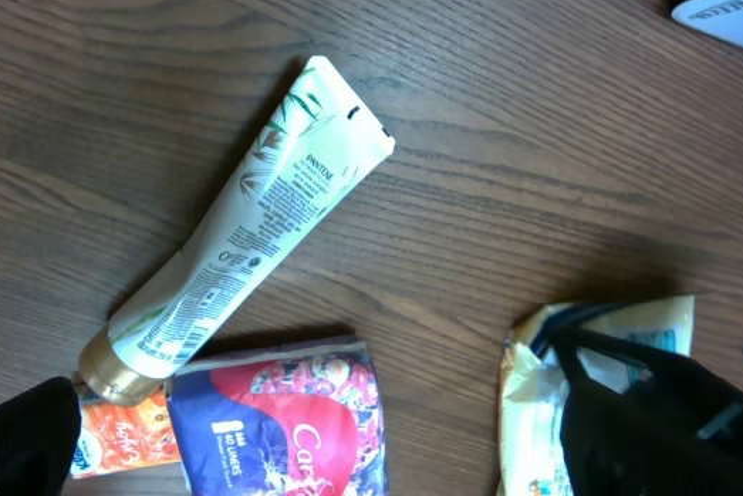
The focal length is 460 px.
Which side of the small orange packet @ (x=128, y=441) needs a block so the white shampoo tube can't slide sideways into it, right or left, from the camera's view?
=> right
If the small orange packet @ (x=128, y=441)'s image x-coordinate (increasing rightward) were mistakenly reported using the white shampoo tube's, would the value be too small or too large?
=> too large
